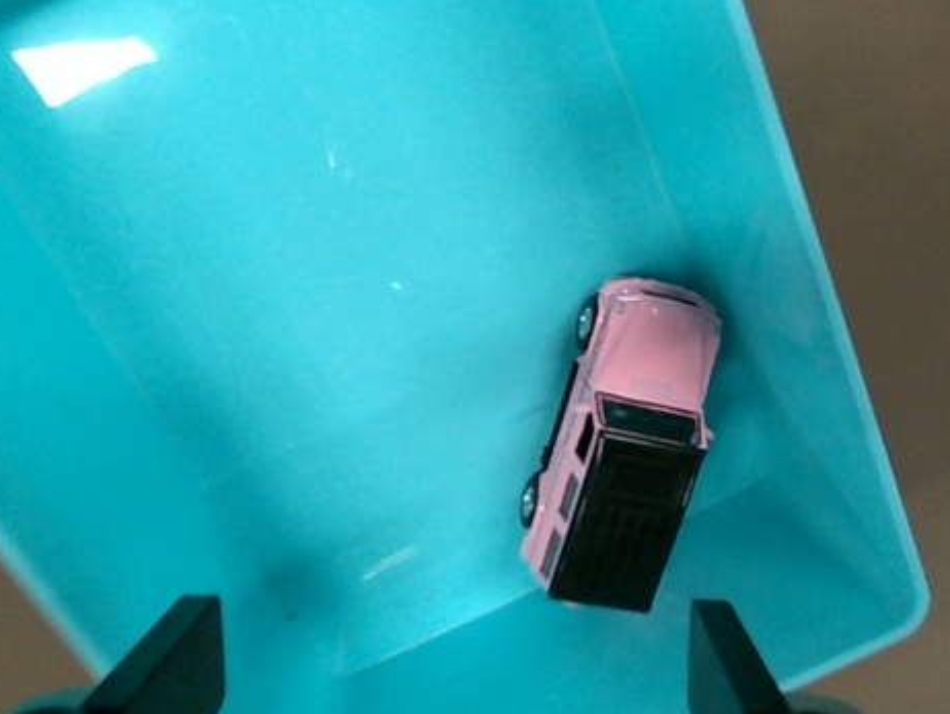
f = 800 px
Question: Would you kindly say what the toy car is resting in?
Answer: A turquoise-blue plastic bin

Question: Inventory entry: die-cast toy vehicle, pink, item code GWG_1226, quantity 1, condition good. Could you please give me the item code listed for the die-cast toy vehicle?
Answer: GWG_1226

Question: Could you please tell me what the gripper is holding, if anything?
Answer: Nothing

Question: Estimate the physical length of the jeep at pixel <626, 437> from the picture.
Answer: 12.8cm

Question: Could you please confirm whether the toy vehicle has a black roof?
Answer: Yes, it does

